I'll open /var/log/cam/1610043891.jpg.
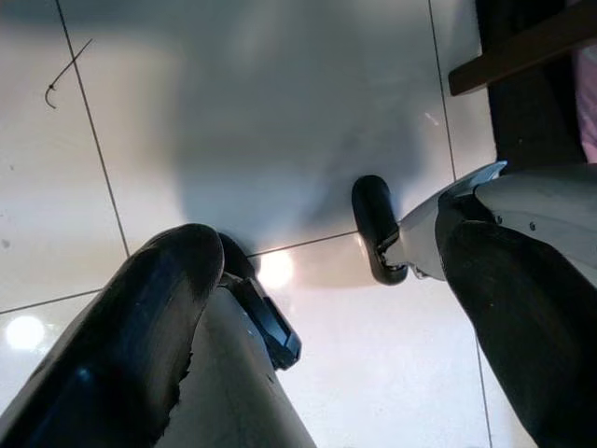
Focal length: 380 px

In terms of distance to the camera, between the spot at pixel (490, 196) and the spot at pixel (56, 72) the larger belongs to the spot at pixel (56, 72).
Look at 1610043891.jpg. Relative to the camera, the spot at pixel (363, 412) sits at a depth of 26.9 in.
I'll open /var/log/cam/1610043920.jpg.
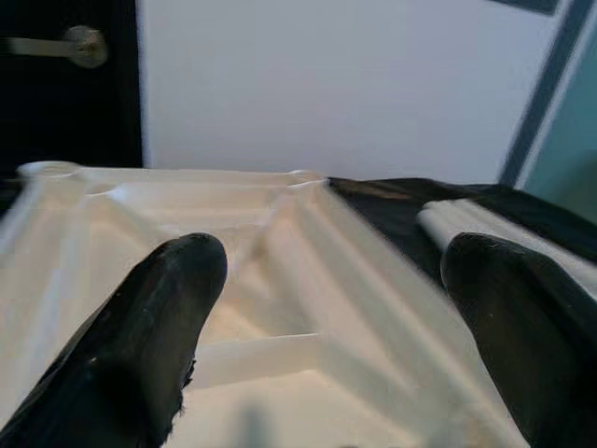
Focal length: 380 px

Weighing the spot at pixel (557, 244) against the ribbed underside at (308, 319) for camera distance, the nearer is the ribbed underside at (308, 319).
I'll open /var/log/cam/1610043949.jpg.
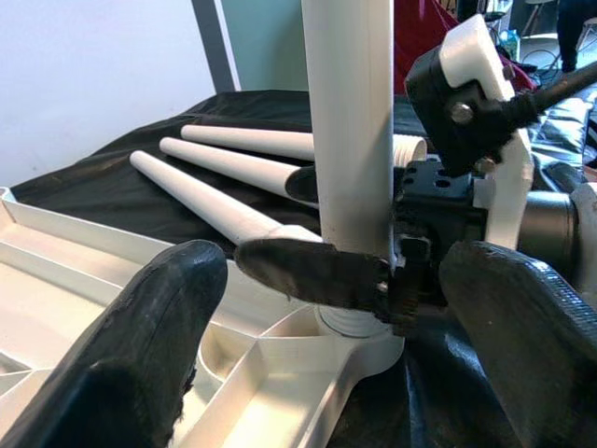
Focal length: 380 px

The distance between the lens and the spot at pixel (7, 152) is 22.6 in.
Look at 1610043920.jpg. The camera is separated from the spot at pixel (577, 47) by 32.1 in.
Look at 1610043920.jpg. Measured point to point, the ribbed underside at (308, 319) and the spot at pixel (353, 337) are 1.5 in apart.
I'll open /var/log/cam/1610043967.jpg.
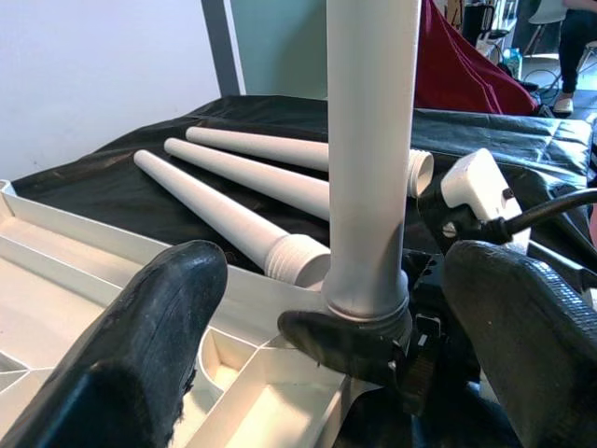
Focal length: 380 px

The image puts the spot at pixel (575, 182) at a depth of 15.9 in.
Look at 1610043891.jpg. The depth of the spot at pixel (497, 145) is 26.7 in.
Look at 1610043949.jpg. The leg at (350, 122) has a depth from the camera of 6.3 in.
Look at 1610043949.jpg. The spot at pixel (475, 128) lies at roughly 5.3 in from the camera.
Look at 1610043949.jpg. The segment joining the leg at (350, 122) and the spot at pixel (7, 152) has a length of 24.9 in.
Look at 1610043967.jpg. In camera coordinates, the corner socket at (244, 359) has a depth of 9.0 in.
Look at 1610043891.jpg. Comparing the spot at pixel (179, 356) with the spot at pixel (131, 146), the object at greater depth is the spot at pixel (131, 146).
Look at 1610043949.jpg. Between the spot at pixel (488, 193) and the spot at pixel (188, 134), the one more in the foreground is the spot at pixel (488, 193).
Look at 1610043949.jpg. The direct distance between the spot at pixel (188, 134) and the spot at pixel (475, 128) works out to 20.4 in.
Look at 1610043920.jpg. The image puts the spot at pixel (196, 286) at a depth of 3.3 in.
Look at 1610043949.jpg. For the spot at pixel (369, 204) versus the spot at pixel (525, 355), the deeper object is the spot at pixel (369, 204).
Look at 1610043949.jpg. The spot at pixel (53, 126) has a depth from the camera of 24.5 in.
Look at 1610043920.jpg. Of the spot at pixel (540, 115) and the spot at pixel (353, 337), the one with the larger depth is the spot at pixel (540, 115).
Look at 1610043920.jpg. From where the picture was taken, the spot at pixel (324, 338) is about 11.2 in away.
